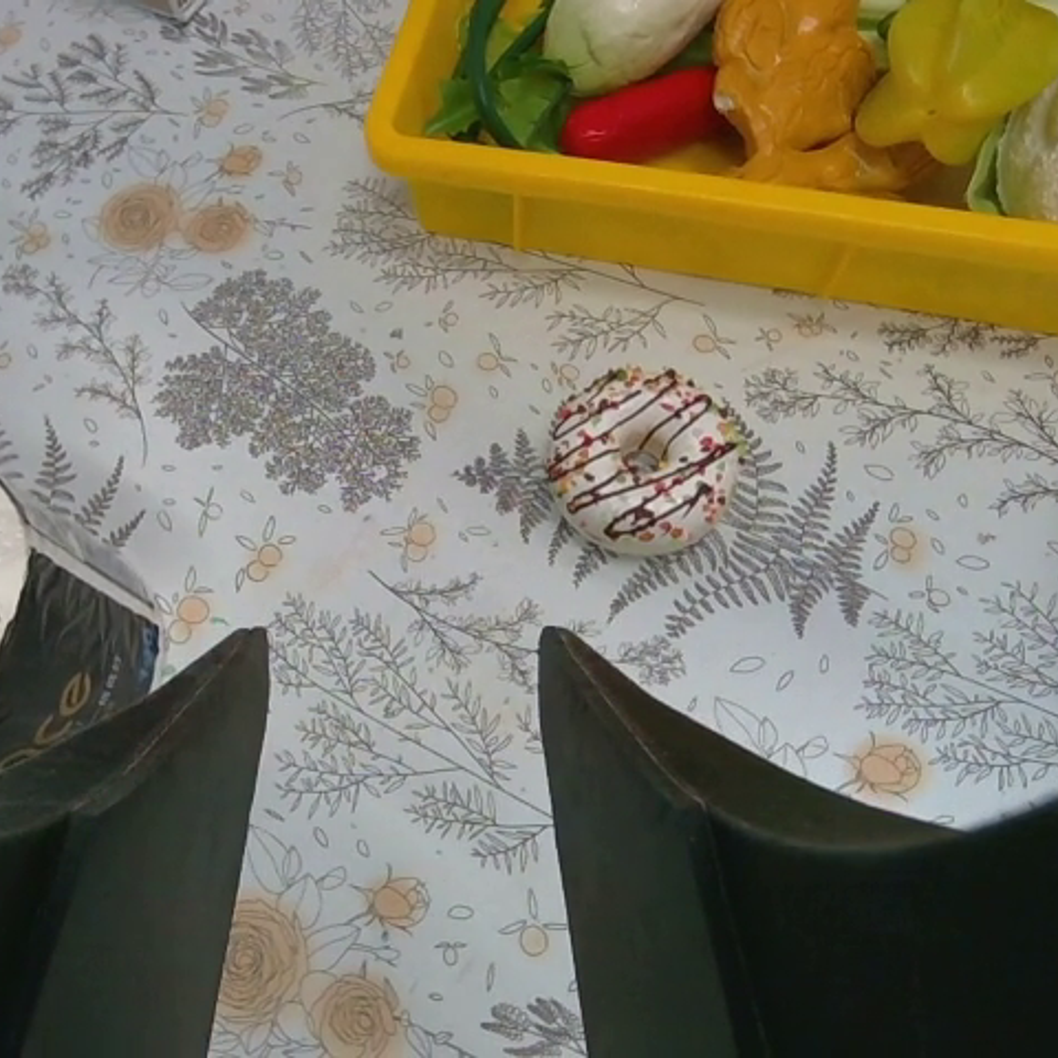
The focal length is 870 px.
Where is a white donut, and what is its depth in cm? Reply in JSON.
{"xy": [631, 505], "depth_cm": 30.0}
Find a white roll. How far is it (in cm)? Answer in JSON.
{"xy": [14, 633], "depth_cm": 23.9}
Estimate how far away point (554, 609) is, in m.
0.322
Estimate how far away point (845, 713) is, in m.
0.298
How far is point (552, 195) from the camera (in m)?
0.318
